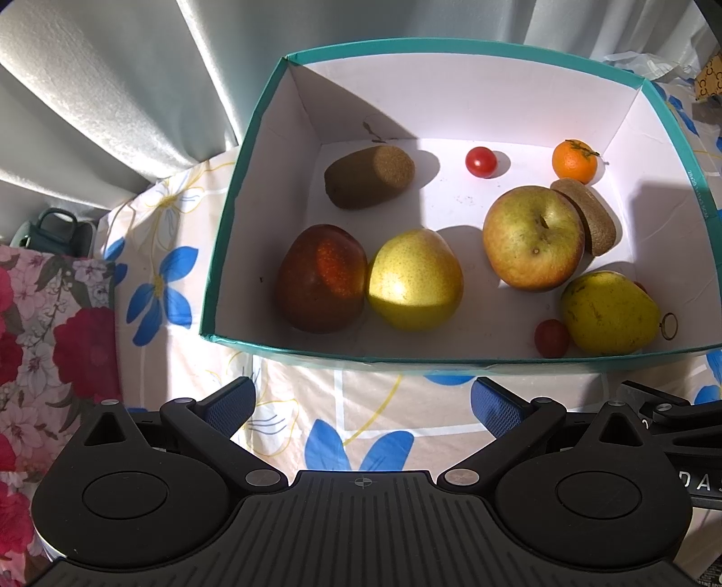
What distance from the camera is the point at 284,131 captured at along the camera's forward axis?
22.0cm

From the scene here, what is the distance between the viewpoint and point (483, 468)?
63mm

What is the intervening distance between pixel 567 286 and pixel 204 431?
0.223m

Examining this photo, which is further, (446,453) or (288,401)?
(288,401)

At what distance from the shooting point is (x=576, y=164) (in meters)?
0.215

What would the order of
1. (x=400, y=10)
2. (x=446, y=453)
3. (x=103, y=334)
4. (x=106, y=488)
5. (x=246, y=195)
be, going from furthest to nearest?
1. (x=103, y=334)
2. (x=400, y=10)
3. (x=446, y=453)
4. (x=246, y=195)
5. (x=106, y=488)

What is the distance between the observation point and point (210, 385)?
247 mm

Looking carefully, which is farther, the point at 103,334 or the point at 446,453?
the point at 103,334

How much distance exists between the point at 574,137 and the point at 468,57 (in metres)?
0.129

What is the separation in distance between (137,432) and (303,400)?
171 mm

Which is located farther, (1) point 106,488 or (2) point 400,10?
(2) point 400,10

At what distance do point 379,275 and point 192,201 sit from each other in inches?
9.02

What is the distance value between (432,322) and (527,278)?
66mm

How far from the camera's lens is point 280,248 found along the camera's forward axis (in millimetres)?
229

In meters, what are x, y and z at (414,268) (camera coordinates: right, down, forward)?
(0.031, -0.016, 0.189)

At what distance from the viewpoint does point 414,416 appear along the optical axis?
0.716 feet

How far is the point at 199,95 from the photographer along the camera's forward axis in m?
0.241

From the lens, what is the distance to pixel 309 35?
0.749 ft

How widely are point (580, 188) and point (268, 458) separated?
0.304 m

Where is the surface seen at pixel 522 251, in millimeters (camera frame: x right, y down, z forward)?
(97, -27, 184)

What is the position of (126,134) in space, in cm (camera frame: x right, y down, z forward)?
(-21.9, -15.2, 23.3)

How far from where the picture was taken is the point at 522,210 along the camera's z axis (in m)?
0.184

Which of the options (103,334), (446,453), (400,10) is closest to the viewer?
(446,453)
